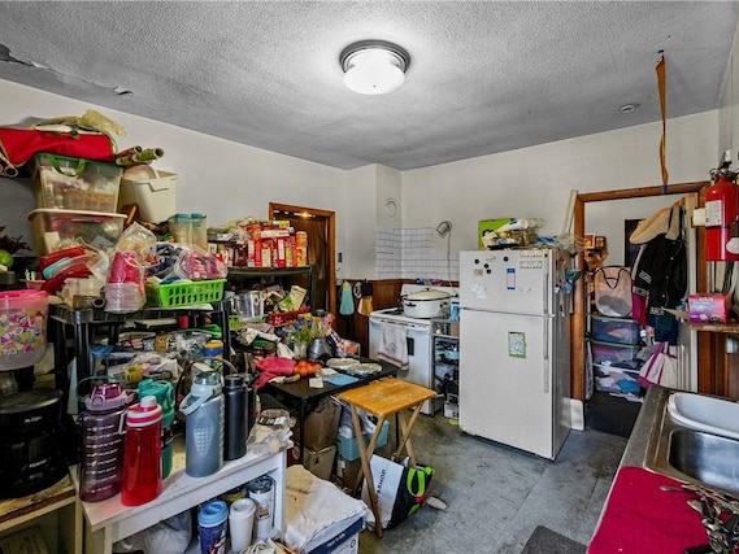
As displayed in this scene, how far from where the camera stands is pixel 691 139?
259 centimetres

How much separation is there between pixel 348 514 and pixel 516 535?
1034mm

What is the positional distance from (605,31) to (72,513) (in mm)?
2760

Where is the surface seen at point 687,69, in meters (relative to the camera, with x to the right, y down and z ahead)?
(1.74, -1.13, 1.99)

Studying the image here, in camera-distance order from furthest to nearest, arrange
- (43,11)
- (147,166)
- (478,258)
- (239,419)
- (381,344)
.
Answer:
(381,344)
(478,258)
(147,166)
(43,11)
(239,419)

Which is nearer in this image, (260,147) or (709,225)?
(709,225)

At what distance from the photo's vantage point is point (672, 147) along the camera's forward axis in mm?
2663

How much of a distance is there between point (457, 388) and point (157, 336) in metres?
2.51

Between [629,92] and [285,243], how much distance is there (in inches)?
102

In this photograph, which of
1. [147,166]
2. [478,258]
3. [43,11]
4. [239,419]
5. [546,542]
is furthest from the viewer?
[478,258]

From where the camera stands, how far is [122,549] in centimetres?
107

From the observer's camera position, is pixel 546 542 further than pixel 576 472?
No

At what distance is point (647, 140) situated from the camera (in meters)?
2.76

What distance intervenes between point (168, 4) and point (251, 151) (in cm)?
180

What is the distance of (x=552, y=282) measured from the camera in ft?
8.43

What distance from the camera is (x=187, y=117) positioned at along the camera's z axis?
8.76 ft

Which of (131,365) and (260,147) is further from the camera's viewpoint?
(260,147)

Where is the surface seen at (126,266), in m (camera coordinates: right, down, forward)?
(-0.82, -0.04, 1.26)

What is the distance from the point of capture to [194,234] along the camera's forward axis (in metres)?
2.38

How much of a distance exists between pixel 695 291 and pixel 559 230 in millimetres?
1026

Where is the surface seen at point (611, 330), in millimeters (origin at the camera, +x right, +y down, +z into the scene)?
(2558, 563, 3874)

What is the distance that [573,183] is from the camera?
310cm

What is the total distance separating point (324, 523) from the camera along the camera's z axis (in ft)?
4.57
